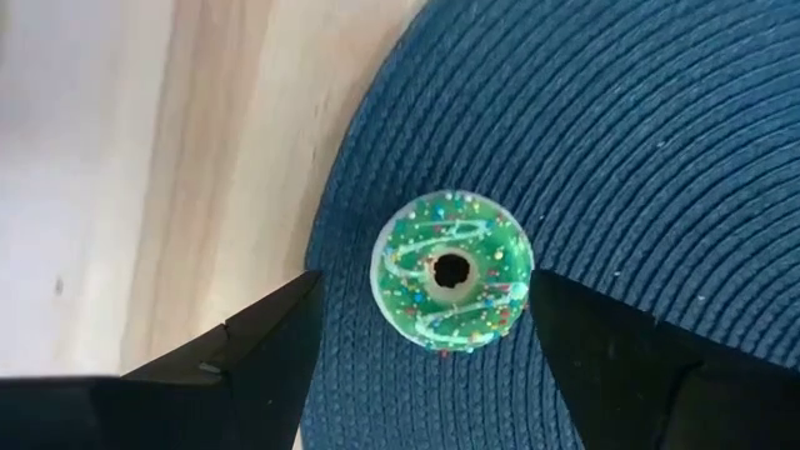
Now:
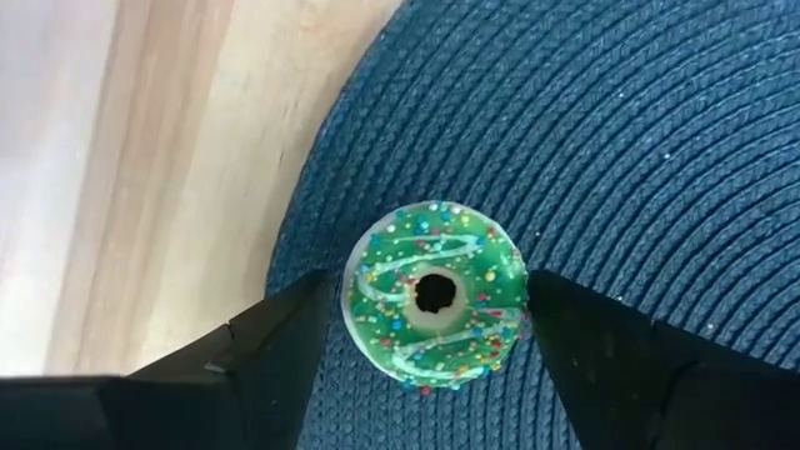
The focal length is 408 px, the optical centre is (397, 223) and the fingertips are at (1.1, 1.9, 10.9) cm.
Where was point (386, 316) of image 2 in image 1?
[409, 290]
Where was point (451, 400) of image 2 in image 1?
[466, 364]
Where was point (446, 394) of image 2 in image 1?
[462, 359]
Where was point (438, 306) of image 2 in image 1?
[454, 281]
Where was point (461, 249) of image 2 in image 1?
[473, 232]
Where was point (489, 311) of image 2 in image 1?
[498, 285]
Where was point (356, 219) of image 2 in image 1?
[381, 207]
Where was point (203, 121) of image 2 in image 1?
[245, 125]
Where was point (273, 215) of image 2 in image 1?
[308, 205]
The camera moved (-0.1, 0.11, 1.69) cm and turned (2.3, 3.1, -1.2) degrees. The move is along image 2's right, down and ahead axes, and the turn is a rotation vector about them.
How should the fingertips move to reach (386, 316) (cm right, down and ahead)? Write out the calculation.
Match in image 1: (409, 290)
Lens distortion: small
Corrected for the turn = (409, 290) rotated by (-2.3, -3.1, 1.2) degrees = (385, 307)
Parallax in y = 307 - 316 = -9 px, too small to triangulate
Depth: about 10.4 cm
Right of the camera = (x - centre x) * depth / focal length = (386 - 397) * 10.4 / 408 = -0.3 cm
Down from the camera = (y - centre y) * depth / focal length = (316 - 223) * 10.4 / 408 = 2.4 cm
Offset = (right, down, depth) - fingertips = (-0.3, 2.4, 10.4) - (1.1, 1.9, 10.9) = (-1.4, 0.5, -0.5) cm
Would closing now pinch that exact spot? yes
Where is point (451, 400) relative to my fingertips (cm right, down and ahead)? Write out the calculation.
Match in image 1: (466, 364)
Lens distortion: small, but the parallax is too slight for a reliable depth
Depth: about 12.2 cm
Right of the camera = (x - centre x) * depth / focal length = (451 - 397) * 12.2 / 408 = 1.6 cm
Down from the camera = (y - centre y) * depth / focal length = (400 - 223) * 12.2 / 408 = 5.3 cm
Offset = (right, down, depth) - fingertips = (1.6, 5.3, 12.2) - (1.1, 1.9, 10.9) = (0.5, 3.4, 1.3) cm
Would closing now pinch that exact spot? no
